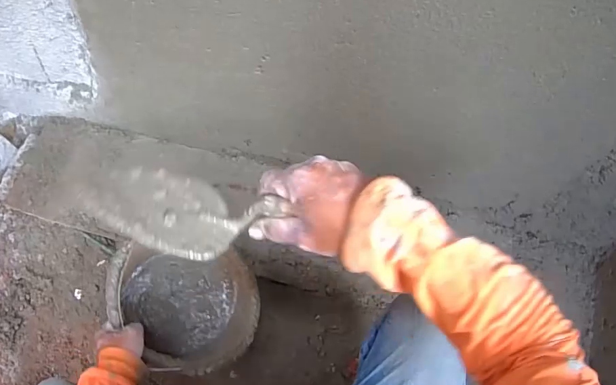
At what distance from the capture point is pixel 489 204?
88.9 cm

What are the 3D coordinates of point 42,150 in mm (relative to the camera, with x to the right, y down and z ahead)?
(-631, -104, 851)

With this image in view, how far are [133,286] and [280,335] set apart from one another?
302 millimetres

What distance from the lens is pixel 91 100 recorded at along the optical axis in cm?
82.6

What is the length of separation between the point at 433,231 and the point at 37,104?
38.69 inches

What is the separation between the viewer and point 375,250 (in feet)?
1.010

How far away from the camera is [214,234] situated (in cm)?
35.8

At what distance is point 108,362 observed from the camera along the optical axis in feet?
1.439

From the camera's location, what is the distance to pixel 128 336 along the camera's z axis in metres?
0.483

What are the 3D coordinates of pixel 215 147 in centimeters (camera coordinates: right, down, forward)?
(-20.4, -10.1, 90.6)

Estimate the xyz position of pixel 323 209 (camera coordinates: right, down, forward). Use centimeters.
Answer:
(1.2, 1.3, 32.2)

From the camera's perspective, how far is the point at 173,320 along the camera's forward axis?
657 millimetres

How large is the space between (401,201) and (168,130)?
68.7 cm

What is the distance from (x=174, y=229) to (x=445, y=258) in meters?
0.224

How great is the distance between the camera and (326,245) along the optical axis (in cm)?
32.9

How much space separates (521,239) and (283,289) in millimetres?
604

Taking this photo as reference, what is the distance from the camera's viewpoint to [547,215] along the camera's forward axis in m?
0.863
